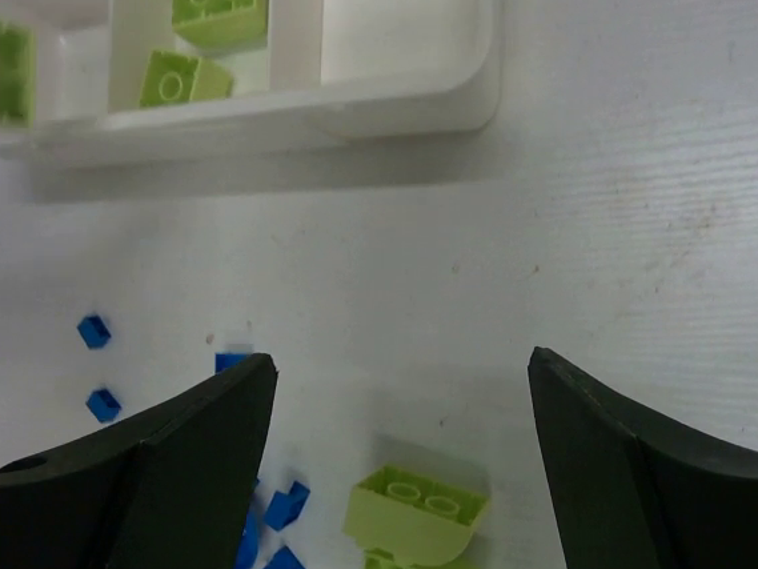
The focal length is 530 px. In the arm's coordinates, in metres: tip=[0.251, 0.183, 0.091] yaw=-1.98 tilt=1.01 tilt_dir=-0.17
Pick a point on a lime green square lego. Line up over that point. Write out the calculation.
Lime green square lego: pixel (12, 47)
Spot straight below the gripper: (468, 355)
Error right in the image: about -0.117 m
Error up in the image: about 0.101 m
Image right, in the arm's axes = (cos(yaw), sin(yaw)) = (cos(-1.98), sin(-1.98)) = (-0.398, -0.917)
Image up, in the arm's axes = (-sin(yaw), cos(yaw)) = (0.917, -0.398)
Move = error right * image right + error up * image up = -0.117 * (-0.398, -0.917) + 0.101 * (0.917, -0.398) = (0.139, 0.067) m
Goal = tip + move = (0.251, 0.183) + (0.139, 0.067) = (0.390, 0.250) m
Length of the move = sqrt(0.139^2 + 0.067^2) = 0.154 m
Lined up before the move (within 0.02 m)? 0.154 >= 0.02, so no
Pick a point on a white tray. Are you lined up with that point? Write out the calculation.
White tray: pixel (371, 53)
Spot straight below the gripper: (468, 355)
Error right in the image: about -0.038 m
Error up in the image: about 0.131 m
Image right, in the arm's axes = (cos(yaw), sin(yaw)) = (cos(-1.98), sin(-1.98)) = (-0.398, -0.917)
Image up, in the arm's axes = (-sin(yaw), cos(yaw)) = (0.917, -0.398)
Move = error right * image right + error up * image up = -0.038 * (-0.398, -0.917) + 0.131 * (0.917, -0.398) = (0.135, -0.017) m
Goal = tip + move = (0.251, 0.183) + (0.135, -0.017) = (0.386, 0.166) m
Length of the move = sqrt(0.135^2 + (-0.017)^2) = 0.136 m
Lined up (within 0.02 m)? 0.136 >= 0.02, so no
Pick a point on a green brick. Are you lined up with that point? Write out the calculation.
Green brick: pixel (179, 77)
Spot straight below the gripper: (468, 355)
Error right in the image: about -0.122 m
Error up in the image: about 0.125 m
Image right, in the arm's axes = (cos(yaw), sin(yaw)) = (cos(-1.98), sin(-1.98)) = (-0.398, -0.917)
Image up, in the arm's axes = (-sin(yaw), cos(yaw)) = (0.917, -0.398)
Move = error right * image right + error up * image up = -0.122 * (-0.398, -0.917) + 0.125 * (0.917, -0.398) = (0.163, 0.062) m
Goal = tip + move = (0.251, 0.183) + (0.163, 0.062) = (0.414, 0.245) m
Length of the move = sqrt(0.163^2 + 0.062^2) = 0.174 m
Lined up (within 0.02 m)? 0.174 >= 0.02, so no
